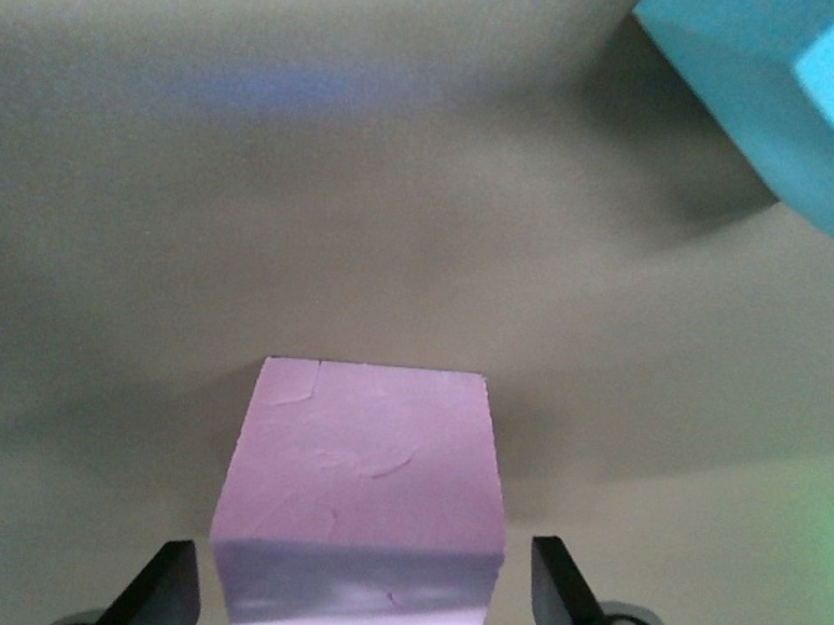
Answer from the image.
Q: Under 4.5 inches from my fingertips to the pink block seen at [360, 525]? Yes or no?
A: yes
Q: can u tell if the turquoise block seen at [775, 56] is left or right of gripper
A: right
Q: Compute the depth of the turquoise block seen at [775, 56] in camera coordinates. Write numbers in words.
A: three inches
